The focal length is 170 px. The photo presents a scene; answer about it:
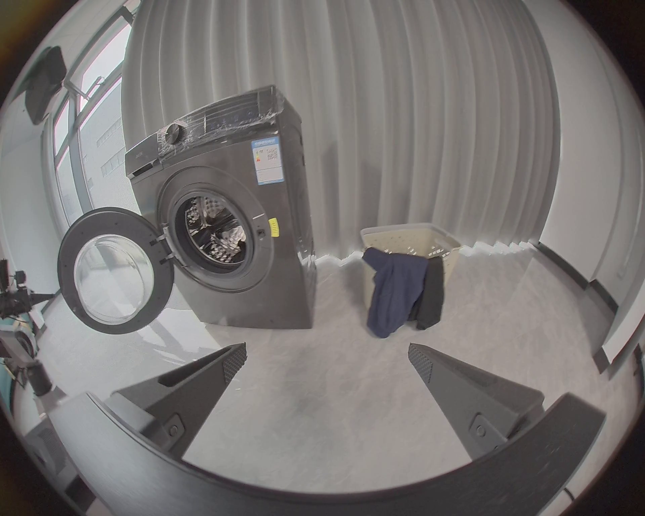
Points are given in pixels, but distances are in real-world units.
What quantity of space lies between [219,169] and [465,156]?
4.153 ft

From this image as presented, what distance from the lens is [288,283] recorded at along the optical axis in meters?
0.583

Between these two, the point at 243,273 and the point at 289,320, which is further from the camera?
the point at 289,320

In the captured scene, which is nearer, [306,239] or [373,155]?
[306,239]

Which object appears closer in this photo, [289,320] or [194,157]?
[194,157]

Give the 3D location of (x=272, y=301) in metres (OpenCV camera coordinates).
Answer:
(-0.188, 0.166, 0.634)

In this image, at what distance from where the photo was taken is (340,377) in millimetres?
549

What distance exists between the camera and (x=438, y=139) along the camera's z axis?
762 millimetres

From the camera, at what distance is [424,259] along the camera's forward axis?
1.697ft

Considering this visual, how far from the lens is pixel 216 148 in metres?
0.356

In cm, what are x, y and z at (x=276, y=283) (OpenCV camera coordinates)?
(-15.6, 8.9, 58.4)

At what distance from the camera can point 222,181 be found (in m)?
0.412

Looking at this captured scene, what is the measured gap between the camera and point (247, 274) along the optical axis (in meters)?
0.577

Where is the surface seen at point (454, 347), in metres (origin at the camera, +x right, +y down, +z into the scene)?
(0.540, 0.370, 0.561)

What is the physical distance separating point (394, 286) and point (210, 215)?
2.929ft

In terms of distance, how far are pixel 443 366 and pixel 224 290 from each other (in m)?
0.716

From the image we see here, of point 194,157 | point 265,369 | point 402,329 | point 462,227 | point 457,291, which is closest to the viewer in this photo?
point 194,157

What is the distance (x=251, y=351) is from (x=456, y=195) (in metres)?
1.450

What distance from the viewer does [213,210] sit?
77.1cm

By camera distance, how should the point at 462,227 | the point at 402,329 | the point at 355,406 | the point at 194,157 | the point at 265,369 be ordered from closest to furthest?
the point at 194,157
the point at 355,406
the point at 265,369
the point at 402,329
the point at 462,227

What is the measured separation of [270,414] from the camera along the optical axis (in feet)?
1.444

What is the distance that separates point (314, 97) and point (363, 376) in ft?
4.214
